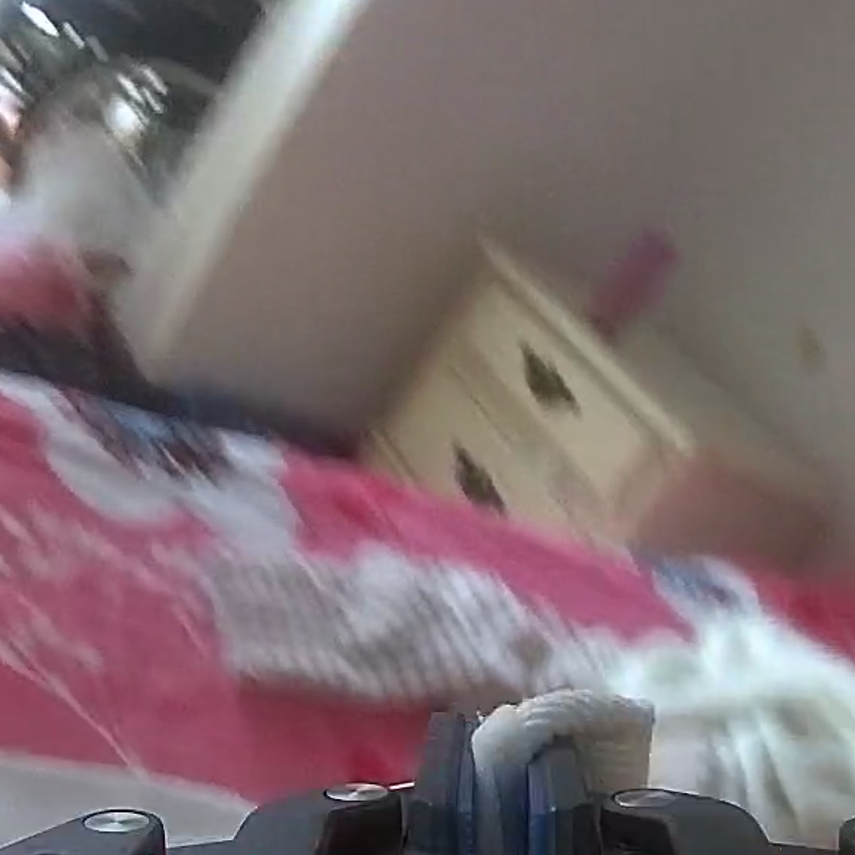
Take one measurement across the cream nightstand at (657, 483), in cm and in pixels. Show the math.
Real size ≈ 63.7 cm
Endpoints: (427, 352), (793, 560)
Size in pixels = √((793 − 427)² + (560 − 352)²) = 421 px
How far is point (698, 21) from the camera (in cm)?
170.7
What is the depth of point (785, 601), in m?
1.204
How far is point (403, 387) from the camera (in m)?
1.854
